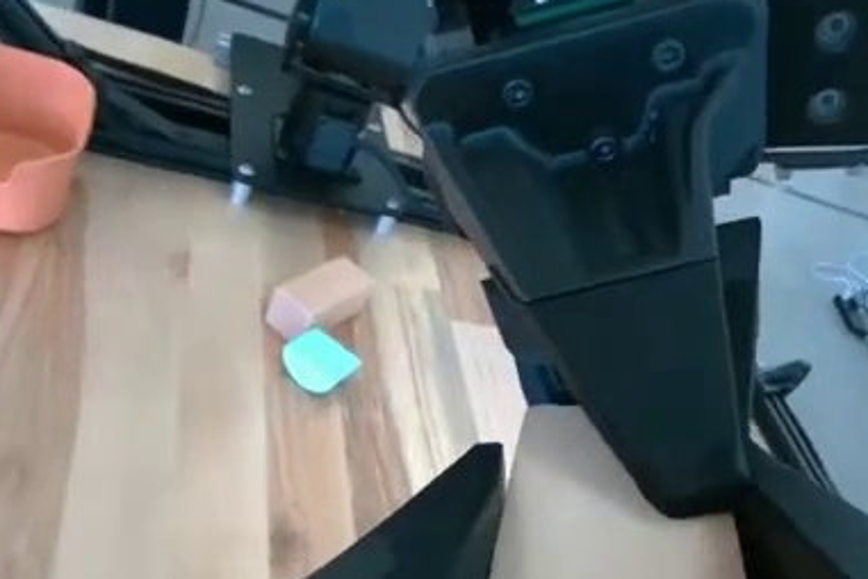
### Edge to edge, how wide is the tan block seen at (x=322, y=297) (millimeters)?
34

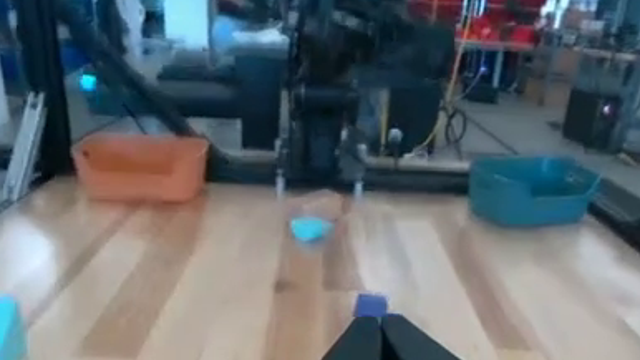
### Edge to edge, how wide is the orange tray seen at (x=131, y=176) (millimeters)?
150

